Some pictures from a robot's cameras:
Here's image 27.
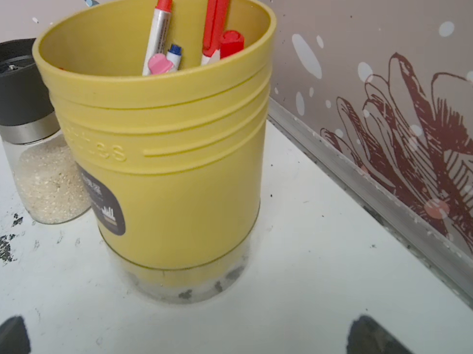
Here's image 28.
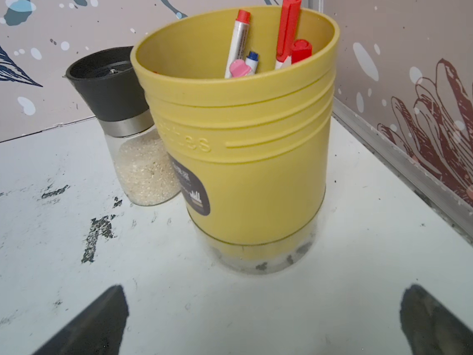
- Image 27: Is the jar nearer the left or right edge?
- left
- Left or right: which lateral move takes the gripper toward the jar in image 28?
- left
